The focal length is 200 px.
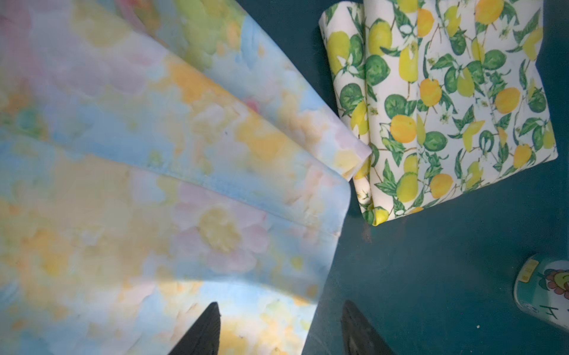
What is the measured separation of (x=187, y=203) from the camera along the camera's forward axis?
12.3cm

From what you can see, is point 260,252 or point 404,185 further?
point 404,185

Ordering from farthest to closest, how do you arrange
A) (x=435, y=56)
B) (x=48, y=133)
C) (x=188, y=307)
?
(x=435, y=56) → (x=188, y=307) → (x=48, y=133)

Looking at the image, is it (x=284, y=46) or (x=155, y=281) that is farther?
(x=284, y=46)

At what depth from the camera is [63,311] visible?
111 millimetres

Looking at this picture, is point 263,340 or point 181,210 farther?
point 263,340

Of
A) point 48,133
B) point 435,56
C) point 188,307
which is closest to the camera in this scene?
point 48,133

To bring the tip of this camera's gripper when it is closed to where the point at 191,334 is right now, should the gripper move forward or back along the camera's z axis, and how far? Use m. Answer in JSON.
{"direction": "back", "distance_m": 0.023}

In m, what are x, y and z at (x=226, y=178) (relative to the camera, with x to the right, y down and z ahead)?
(-0.035, -0.007, 0.127)

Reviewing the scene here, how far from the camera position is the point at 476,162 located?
0.180 metres

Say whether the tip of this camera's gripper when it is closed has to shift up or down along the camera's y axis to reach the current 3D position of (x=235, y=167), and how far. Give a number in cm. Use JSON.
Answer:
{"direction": "up", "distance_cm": 6.5}

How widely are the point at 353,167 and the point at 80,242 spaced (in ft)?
0.587

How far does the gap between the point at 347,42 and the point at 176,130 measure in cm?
14.0

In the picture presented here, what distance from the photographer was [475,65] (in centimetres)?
17.4

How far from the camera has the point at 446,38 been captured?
16.2cm

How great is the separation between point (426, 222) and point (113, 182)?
0.916ft

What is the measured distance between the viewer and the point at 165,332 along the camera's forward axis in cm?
12.8

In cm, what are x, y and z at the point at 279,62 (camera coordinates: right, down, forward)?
(-0.2, -8.1, 13.5)

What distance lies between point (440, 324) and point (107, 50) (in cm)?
38.4

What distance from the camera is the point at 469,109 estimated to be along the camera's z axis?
0.174 meters

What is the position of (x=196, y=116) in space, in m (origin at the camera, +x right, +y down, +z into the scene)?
(-0.051, -0.041, 0.118)

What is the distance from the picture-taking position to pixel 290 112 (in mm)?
141

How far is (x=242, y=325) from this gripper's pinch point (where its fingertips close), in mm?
68

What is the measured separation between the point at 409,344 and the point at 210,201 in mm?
273

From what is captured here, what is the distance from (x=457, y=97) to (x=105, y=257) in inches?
11.06

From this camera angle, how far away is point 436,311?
0.236 meters

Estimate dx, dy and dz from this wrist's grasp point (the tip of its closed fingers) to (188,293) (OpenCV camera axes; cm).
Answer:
(-6.0, 1.1, 3.5)
